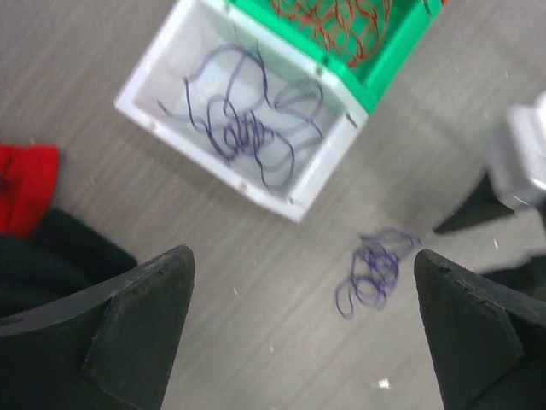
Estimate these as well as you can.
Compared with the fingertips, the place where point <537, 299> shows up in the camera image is lower.
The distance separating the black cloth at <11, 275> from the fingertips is 20.3 cm.
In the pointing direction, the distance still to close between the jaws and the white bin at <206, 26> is 25.7 cm.
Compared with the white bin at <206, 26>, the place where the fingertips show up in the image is lower.
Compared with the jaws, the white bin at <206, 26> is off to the left.
